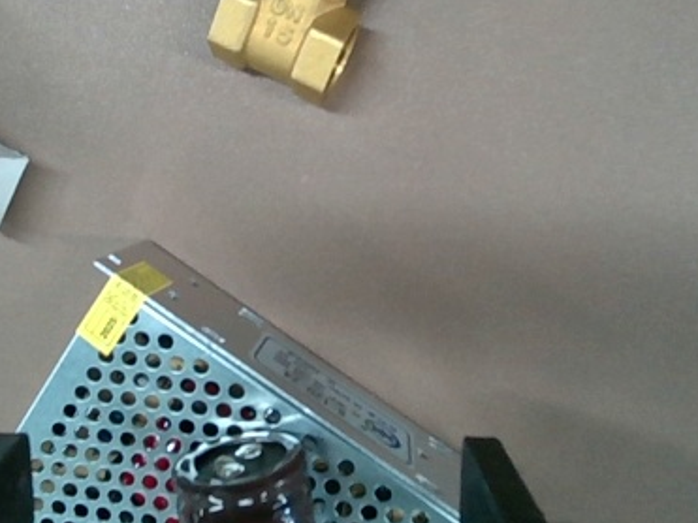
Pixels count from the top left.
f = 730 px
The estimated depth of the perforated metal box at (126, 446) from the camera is 7.2 inches.
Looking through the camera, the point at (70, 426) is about 7.2 inches away.
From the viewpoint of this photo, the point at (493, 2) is 7.7 inches away.
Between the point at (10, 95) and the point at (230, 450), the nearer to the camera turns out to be the point at (230, 450).
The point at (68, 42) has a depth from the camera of 8.1 inches.
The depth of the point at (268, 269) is 8.4 inches.
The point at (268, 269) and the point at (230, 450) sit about 2.3 inches from each other.
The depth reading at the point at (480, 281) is 8.2 inches.
